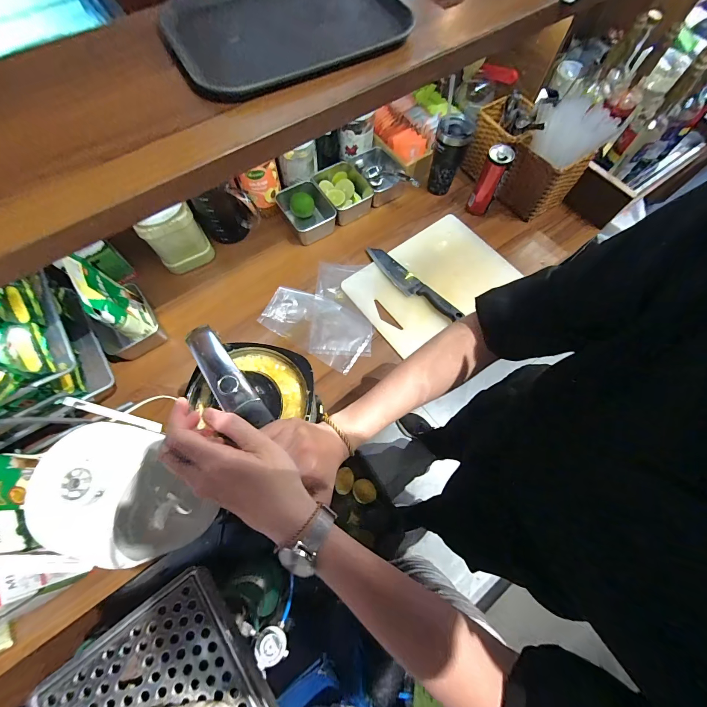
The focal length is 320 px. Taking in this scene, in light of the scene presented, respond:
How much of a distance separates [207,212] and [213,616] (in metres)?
0.677

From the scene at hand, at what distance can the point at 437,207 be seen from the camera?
2.694 feet

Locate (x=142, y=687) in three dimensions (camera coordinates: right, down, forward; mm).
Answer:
(-189, 300, 284)

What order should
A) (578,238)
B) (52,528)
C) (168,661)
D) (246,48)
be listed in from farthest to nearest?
(578,238) → (246,48) → (52,528) → (168,661)

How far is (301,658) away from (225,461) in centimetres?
65.5

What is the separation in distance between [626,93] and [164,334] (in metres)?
1.275

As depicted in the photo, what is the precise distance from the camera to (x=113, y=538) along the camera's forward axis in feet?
1.393

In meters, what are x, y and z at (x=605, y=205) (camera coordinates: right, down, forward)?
(0.599, -0.350, 0.751)

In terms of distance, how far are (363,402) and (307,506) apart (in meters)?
0.140

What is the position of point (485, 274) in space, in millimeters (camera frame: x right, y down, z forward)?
(296, -177, 708)

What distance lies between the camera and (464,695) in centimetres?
22.8

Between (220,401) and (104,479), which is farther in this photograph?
(104,479)

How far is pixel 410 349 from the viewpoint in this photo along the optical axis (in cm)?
66.0

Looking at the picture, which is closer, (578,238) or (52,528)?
(52,528)

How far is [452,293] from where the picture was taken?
690 mm

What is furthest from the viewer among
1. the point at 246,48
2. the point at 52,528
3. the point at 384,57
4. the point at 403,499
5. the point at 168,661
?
the point at 403,499

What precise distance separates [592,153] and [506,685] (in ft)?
3.034

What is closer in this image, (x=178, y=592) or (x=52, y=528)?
(x=178, y=592)

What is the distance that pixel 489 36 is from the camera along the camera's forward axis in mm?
512

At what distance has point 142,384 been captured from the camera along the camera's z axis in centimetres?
63.0

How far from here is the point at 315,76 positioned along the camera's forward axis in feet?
1.465

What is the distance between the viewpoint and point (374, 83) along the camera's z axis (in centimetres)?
46.5

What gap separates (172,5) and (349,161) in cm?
43.0
